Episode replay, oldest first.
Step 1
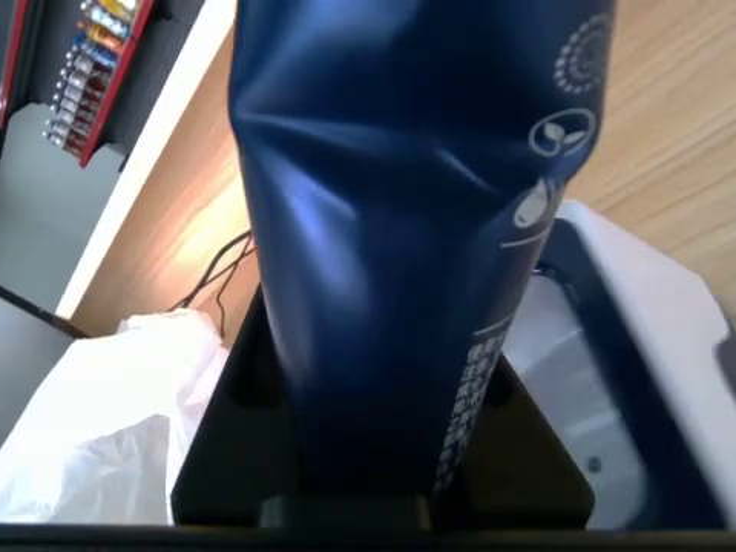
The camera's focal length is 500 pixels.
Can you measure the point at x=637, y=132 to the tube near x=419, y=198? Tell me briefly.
22.7 cm
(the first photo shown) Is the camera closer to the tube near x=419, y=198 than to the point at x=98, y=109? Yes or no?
yes
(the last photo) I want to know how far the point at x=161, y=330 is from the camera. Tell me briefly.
Close to 27.2 cm.
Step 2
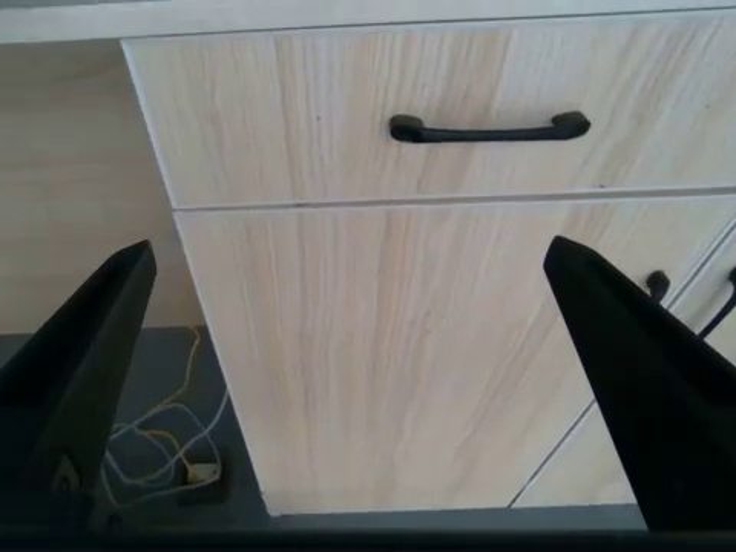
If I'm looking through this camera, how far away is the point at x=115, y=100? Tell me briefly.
Roughly 84.1 cm from the viewpoint.
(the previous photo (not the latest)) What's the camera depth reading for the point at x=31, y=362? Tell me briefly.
64.4 cm from the camera.
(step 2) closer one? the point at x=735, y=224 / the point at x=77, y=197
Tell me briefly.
the point at x=735, y=224
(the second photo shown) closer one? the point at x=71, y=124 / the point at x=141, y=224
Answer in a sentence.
The closer one is the point at x=71, y=124.
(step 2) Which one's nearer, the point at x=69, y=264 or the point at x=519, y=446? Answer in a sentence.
The point at x=519, y=446 is the nearer one.
